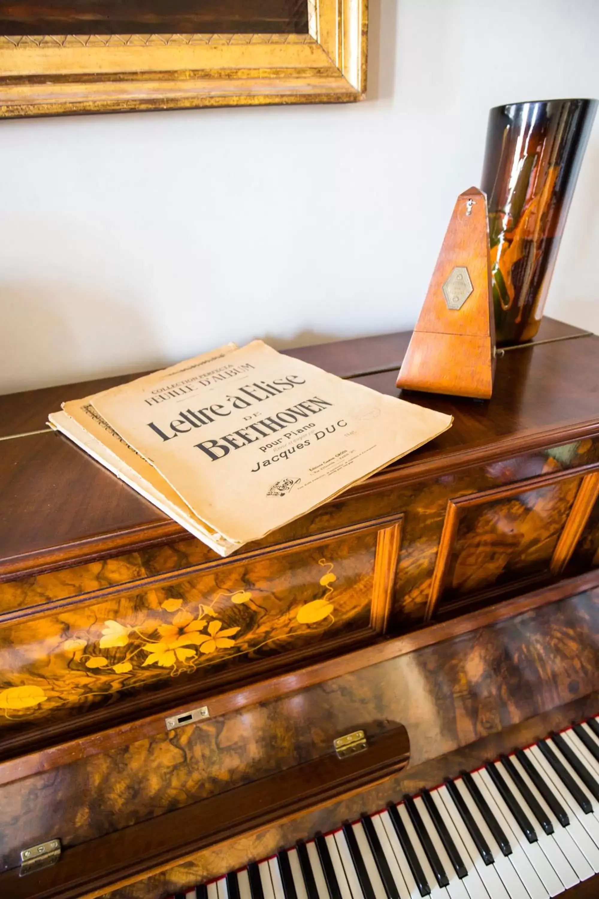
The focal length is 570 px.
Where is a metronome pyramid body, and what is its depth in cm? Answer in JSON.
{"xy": [456, 313], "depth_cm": 52.4}
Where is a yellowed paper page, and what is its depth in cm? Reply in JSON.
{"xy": [261, 435], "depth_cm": 47.2}
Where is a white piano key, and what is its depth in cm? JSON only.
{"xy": [558, 830], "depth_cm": 54.5}
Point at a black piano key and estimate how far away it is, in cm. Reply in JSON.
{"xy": [470, 823], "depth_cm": 53.6}
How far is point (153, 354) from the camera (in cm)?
67.8
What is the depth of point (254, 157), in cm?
61.4
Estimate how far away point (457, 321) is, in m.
0.525
